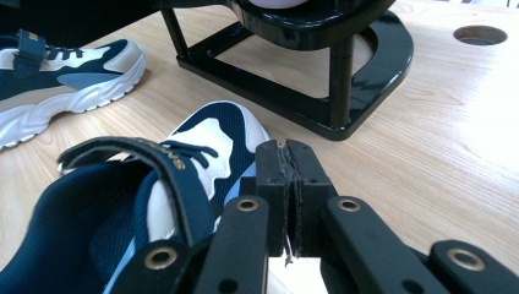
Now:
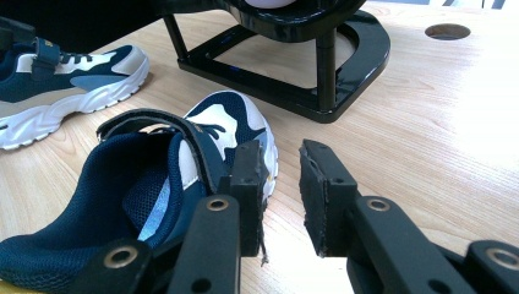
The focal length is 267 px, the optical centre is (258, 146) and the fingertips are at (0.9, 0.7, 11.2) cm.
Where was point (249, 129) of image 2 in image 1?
[246, 151]
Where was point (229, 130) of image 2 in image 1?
[222, 154]
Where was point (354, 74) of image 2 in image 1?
[371, 83]
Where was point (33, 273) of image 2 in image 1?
out of view
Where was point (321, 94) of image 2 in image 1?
[333, 108]
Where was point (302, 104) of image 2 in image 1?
[311, 117]
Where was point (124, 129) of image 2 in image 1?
[89, 159]
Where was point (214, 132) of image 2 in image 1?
[204, 159]
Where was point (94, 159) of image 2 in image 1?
[50, 198]
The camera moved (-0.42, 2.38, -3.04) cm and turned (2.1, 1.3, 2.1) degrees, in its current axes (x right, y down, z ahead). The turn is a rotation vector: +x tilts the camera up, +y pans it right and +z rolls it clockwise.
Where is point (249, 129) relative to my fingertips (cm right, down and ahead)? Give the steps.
Same point in image 1: (246, 151)
Lens distortion: small
Without the rotation = (246, 151) rotated by (-2.1, -1.3, -2.1) degrees = (240, 161)
Disparity in y = 161 - 129 = 32 px
Pixels from centre = 161 - 146 = 15 px
Depth = (focal length · move down - pixels from centre · move ahead) / disparity = (267 · 2.38 - 15 · (-3.04)) / 32 = (635.46 - (-45.6)) / 32 = 681.06 / 32 = 21.3 cm
Right of the camera = (x - centre x) · depth / focal length = (249 - 258) · 21.3 / 267 = -0.7 cm
Down from the camera = (y - centre y) · depth / focal length = (129 - 146) · 21.3 / 267 = -1.4 cm
From the fingertips = (right, down, depth) - fingertips = (-0.7, -1.4, 21.3) - (0.9, 0.7, 11.2) = (-1.6, -2.1, 10.1) cm
Between the fingers? no
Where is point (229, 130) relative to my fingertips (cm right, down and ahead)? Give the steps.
Same point in image 1: (222, 154)
Lens distortion: small
Without the rotation = (222, 154) rotated by (-2.1, -1.3, -2.1) degrees = (216, 165)
Disparity in y = 165 - 130 = 35 px
Pixels from centre = 165 - 146 = 19 px
Depth = (focal length · move down - pixels from centre · move ahead) / disparity = (267 · 2.38 - 19 · (-3.04)) / 35 = (635.46 - (-57.76)) / 35 = 693.22 / 35 = 19.8 cm
Right of the camera = (x - centre x) · depth / focal length = (229 - 258) · 19.8 / 267 = -2.2 cm
Down from the camera = (y - centre y) · depth / focal length = (130 - 146) · 19.8 / 267 = -1.2 cm
From the fingertips = (right, down, depth) - fingertips = (-2.2, -1.2, 19.8) - (0.9, 0.7, 11.2) = (-3.1, -1.9, 8.6) cm
Between the fingers? no
